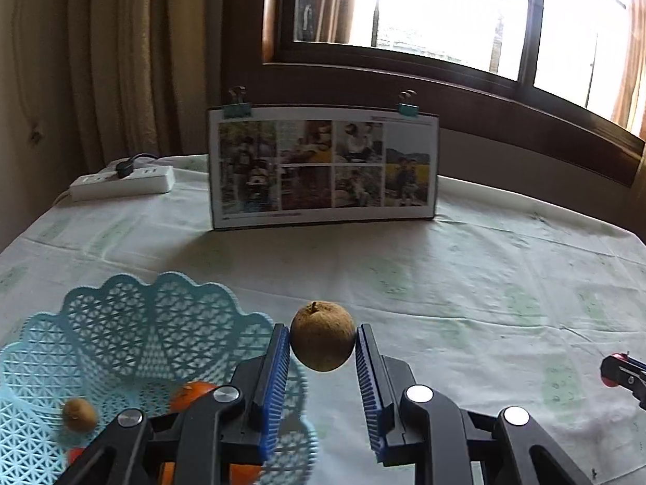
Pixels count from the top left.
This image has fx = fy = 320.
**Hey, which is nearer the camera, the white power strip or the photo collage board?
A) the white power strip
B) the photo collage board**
B) the photo collage board

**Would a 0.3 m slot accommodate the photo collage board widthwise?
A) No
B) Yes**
B) Yes

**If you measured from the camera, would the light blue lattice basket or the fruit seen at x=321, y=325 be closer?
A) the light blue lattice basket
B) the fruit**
B) the fruit

